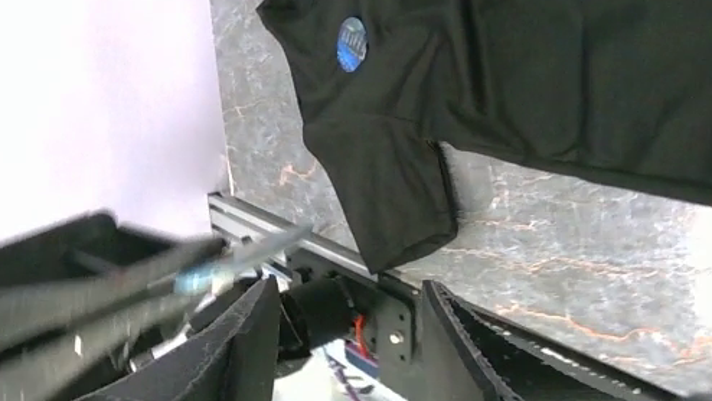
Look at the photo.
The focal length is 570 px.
Horizontally, the garment at (595, 22) falls on this side of the gripper in the photo: right
the garment at (595, 22) is the destination; in depth from the camera, the round blue badge goes closer
The side of the image the round blue badge must move toward to reach the garment at (595, 22) is the right.
